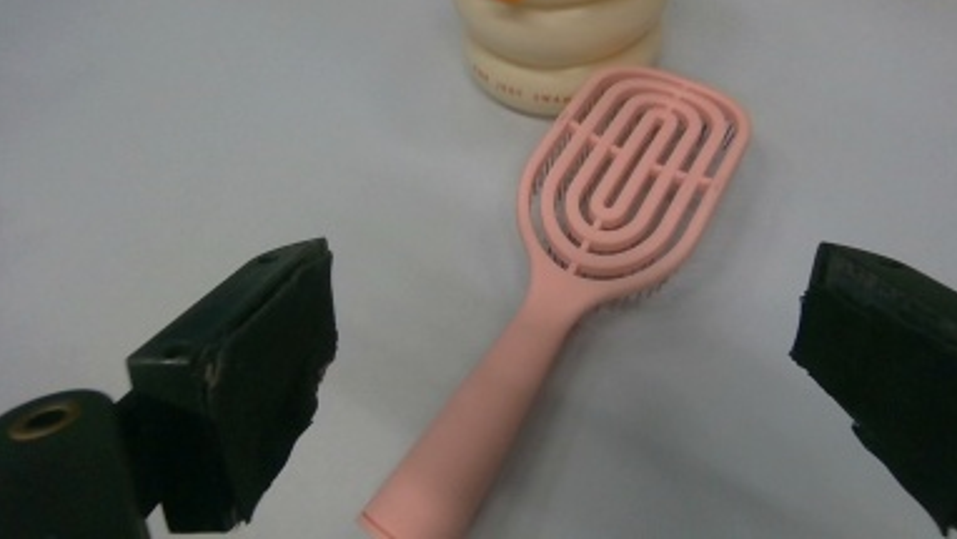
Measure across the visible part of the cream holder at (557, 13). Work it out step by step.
Physical size ~ 9.0 cm
Edges: (464, 26), (657, 26)
Apparent size = 657 - 464 = 193 px
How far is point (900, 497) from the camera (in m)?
0.18
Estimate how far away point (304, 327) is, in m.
0.08
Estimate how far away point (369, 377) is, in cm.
21.5
